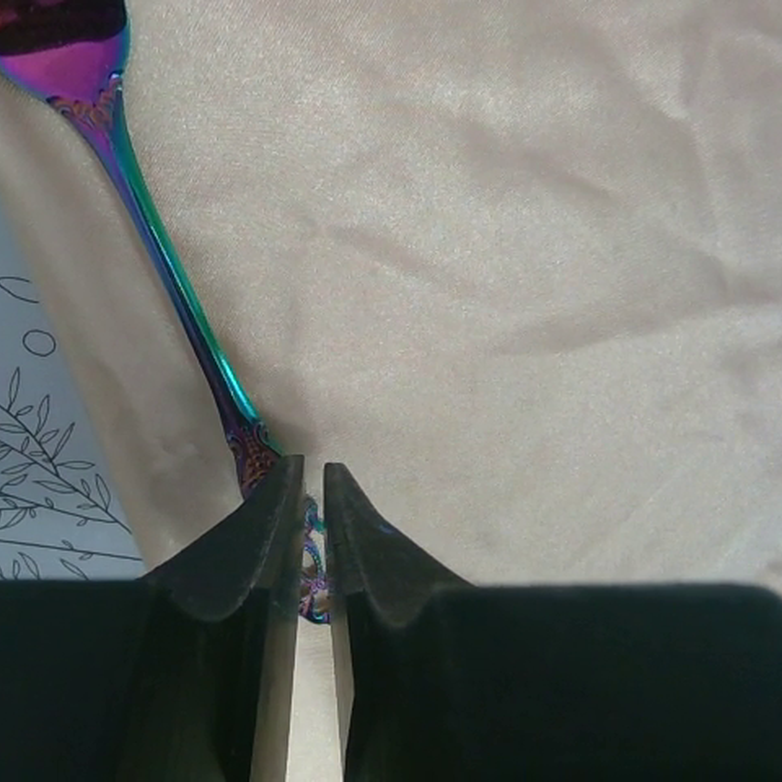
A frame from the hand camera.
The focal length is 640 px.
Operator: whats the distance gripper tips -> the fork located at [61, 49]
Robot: 10 cm away.
